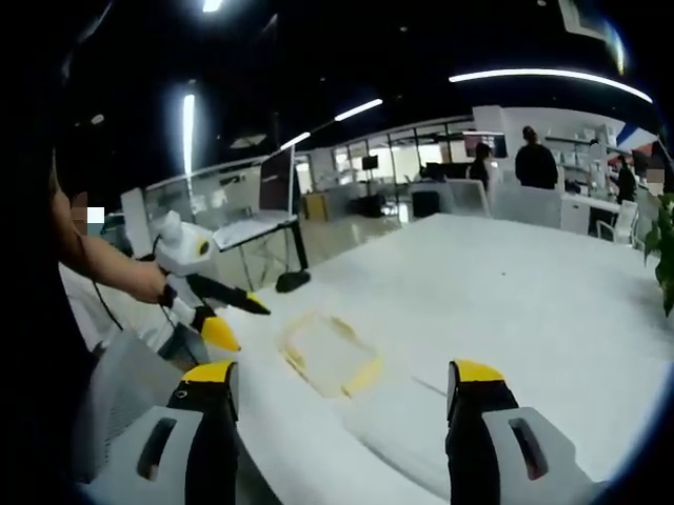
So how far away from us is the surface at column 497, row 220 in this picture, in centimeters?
about 87.8 cm
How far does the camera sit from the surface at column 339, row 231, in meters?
about 3.768 m
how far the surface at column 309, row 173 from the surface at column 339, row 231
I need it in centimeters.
about 234.8 cm
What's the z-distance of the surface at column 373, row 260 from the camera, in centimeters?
about 66.0 cm
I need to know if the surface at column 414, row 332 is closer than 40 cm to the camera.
yep
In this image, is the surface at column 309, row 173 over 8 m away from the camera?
nope
